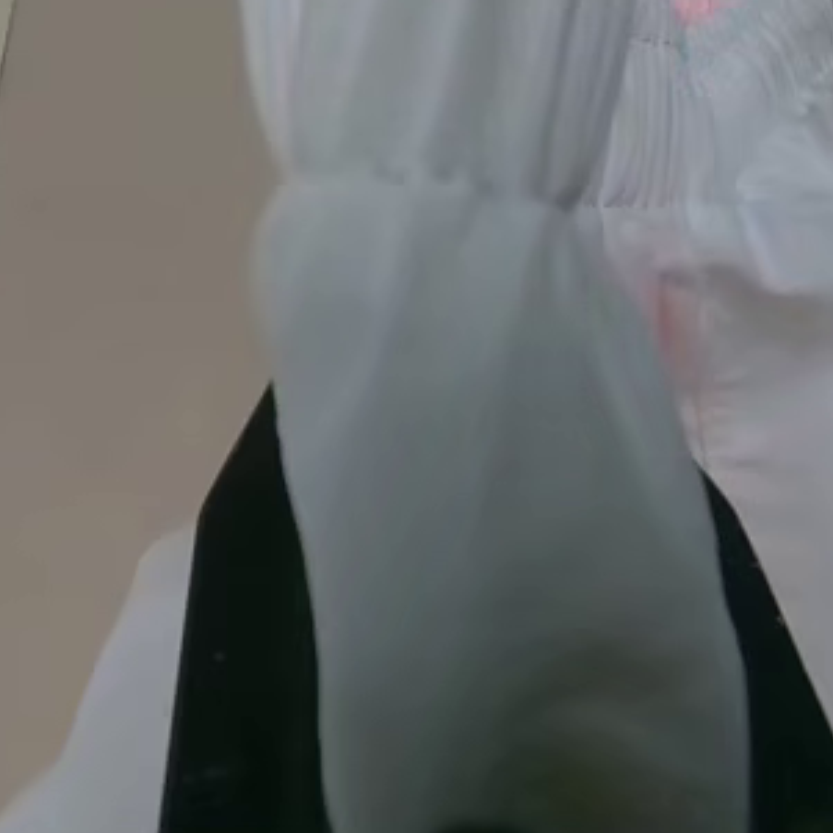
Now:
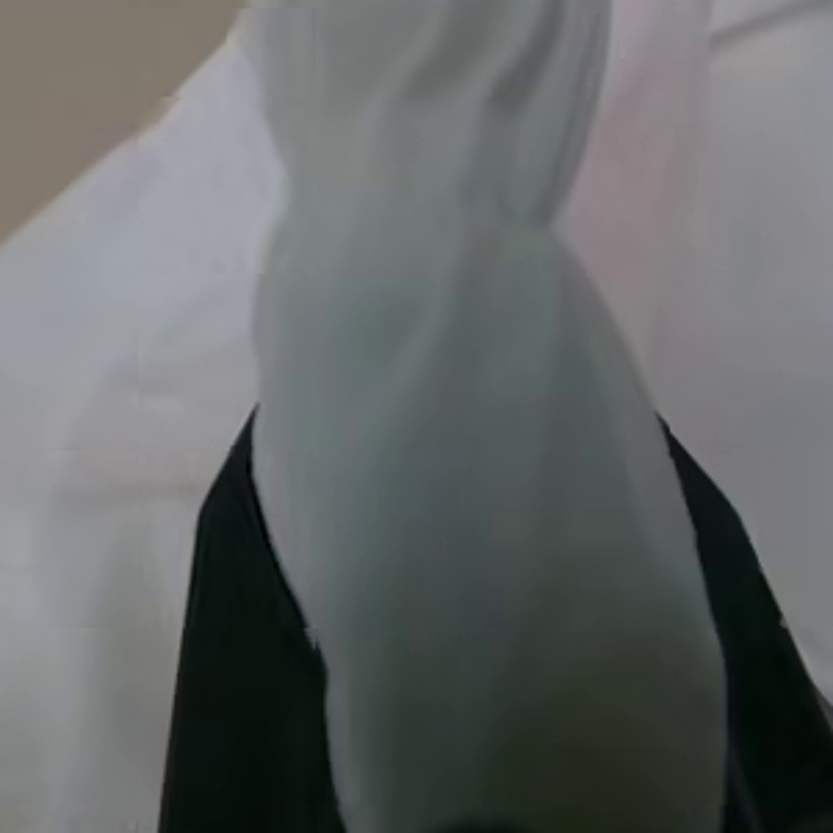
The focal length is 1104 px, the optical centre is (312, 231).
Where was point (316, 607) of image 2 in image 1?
moved
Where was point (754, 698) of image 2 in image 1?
on the gripper
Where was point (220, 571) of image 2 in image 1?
on the gripper
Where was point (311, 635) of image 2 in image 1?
on the gripper
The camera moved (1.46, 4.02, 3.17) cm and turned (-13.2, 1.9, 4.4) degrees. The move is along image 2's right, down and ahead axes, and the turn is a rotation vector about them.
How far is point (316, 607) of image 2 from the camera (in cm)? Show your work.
In image 1: it moved, so can't triangulate
Estimated depth ≈ 6.3 cm
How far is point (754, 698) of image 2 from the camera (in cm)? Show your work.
In image 1: it moves with the camera, so can't triangulate
Estimated depth ≈ 6.4 cm
